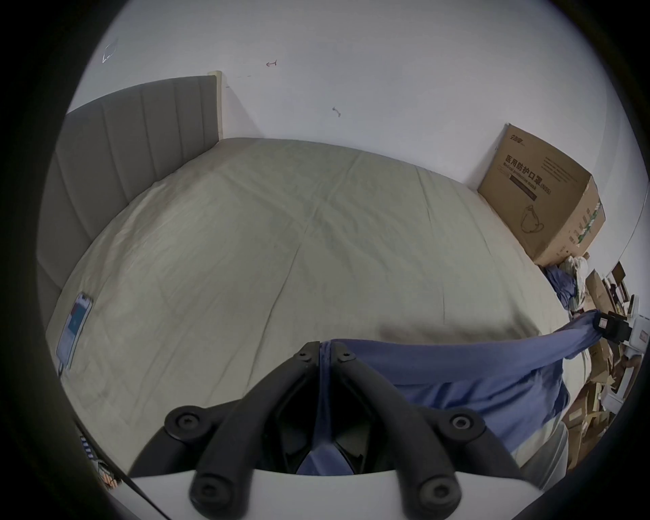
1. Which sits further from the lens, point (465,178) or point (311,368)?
Point (465,178)
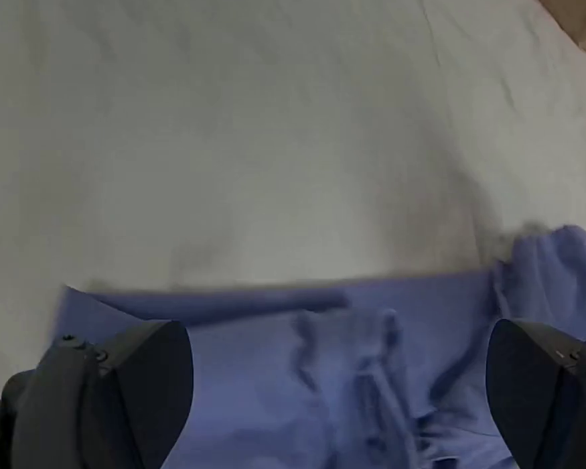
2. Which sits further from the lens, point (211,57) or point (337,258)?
Point (211,57)
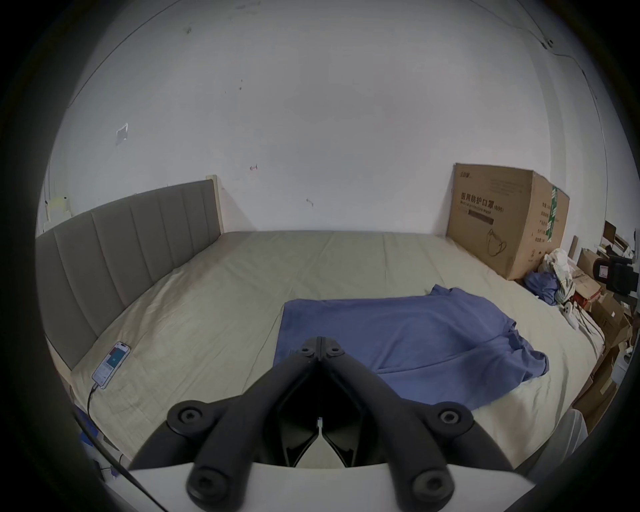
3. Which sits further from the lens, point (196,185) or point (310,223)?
Point (310,223)
